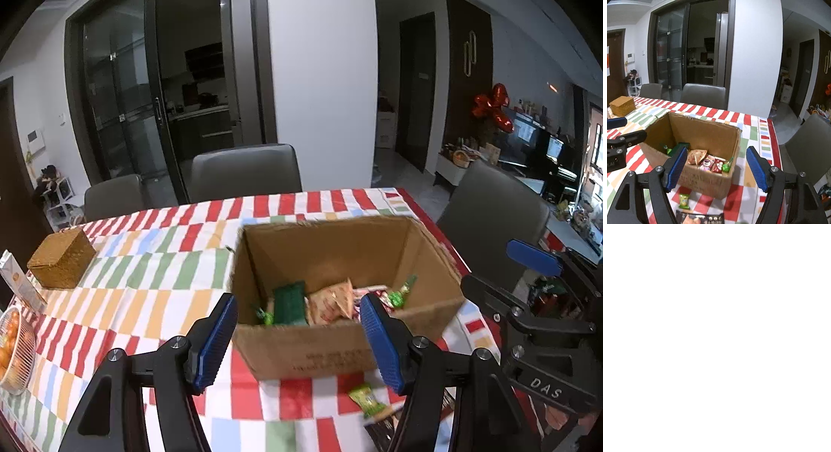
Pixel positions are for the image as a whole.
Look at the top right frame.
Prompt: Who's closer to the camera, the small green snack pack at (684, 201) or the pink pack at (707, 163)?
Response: small green snack pack

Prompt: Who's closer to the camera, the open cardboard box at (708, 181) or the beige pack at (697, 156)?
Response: open cardboard box

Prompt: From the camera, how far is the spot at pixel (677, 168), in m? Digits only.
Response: 0.084

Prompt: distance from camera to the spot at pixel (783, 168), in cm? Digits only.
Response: 54.0

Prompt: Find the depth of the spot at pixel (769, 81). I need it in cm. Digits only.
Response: 118.6

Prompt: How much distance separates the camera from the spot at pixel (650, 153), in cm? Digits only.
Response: 18.9

